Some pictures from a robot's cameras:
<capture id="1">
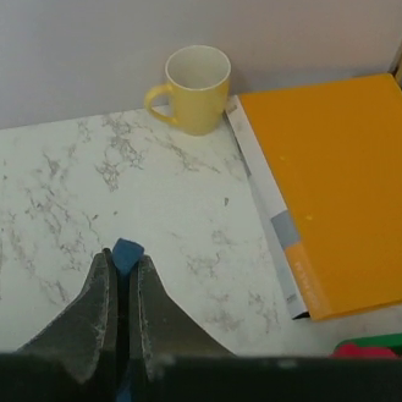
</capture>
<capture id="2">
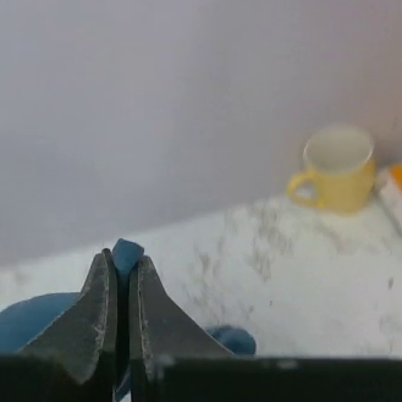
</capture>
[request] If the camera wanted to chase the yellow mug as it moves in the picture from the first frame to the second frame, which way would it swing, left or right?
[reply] right
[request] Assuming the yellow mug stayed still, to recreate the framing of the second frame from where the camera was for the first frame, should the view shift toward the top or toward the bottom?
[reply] toward the top
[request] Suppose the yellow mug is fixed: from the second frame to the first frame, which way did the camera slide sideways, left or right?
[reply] right
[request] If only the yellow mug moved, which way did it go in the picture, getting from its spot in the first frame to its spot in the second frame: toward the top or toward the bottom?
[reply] toward the bottom
